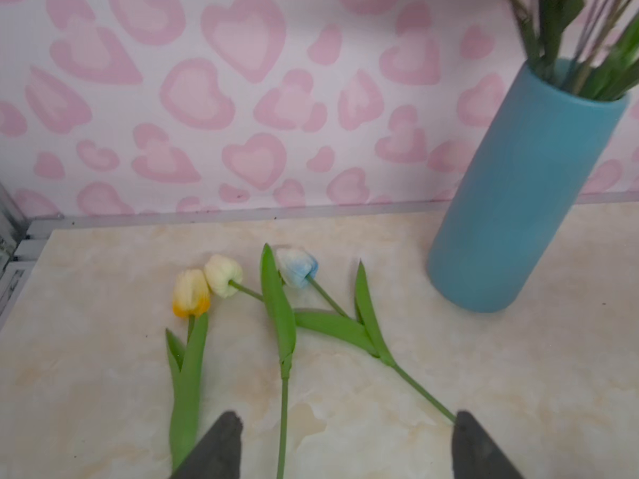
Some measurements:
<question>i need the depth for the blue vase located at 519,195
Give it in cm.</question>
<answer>about 27.2 cm</answer>
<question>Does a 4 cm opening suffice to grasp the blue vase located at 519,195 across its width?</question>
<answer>no</answer>
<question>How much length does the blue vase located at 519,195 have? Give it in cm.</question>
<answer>about 20.6 cm</answer>
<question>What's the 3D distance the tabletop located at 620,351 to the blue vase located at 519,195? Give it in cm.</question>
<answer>about 21.6 cm</answer>
